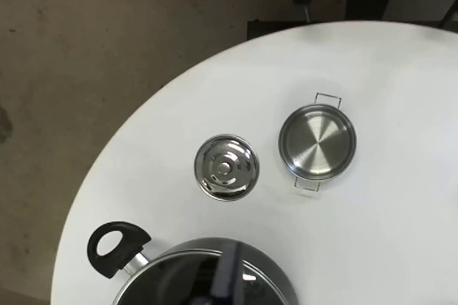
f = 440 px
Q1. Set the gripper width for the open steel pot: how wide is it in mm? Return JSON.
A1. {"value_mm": 104}

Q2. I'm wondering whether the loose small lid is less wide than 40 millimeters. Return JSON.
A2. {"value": false}

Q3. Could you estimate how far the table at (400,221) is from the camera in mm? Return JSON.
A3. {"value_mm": 623}

